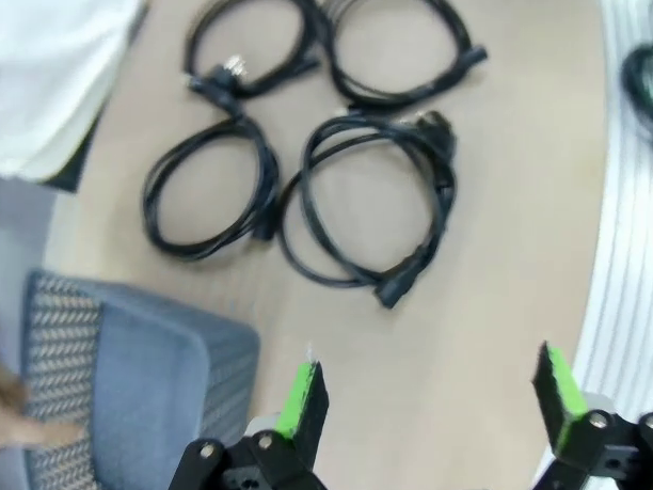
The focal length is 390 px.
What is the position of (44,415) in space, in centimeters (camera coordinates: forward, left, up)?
(31.1, 30.9, -18.4)

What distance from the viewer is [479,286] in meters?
0.334

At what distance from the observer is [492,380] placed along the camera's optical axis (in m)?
0.323

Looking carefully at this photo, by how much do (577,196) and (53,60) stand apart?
0.611 meters

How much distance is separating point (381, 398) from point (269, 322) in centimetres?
12.9

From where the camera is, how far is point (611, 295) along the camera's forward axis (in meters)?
0.426

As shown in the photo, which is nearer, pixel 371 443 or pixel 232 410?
pixel 232 410

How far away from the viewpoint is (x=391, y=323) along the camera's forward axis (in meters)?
0.346

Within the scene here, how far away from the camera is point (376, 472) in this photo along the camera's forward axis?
33.3 centimetres

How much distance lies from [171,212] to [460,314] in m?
0.315

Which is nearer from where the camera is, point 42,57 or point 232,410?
point 232,410

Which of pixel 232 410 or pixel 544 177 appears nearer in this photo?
pixel 232 410

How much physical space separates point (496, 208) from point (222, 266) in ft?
0.899

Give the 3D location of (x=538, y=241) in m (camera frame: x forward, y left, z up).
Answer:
(0.328, -0.200, 0.004)

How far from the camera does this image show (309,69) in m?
0.382

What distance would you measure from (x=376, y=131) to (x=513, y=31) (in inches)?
8.09

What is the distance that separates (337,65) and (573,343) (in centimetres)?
36.0

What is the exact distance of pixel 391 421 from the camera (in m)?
0.336

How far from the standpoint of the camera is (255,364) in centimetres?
35.7

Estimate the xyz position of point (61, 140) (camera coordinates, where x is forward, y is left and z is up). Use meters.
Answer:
(0.429, 0.363, 0.144)

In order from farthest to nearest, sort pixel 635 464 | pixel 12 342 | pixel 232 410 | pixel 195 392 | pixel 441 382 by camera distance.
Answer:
pixel 12 342
pixel 195 392
pixel 441 382
pixel 232 410
pixel 635 464

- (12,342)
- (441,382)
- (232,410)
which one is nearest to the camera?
(232,410)

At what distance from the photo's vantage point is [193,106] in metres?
0.410
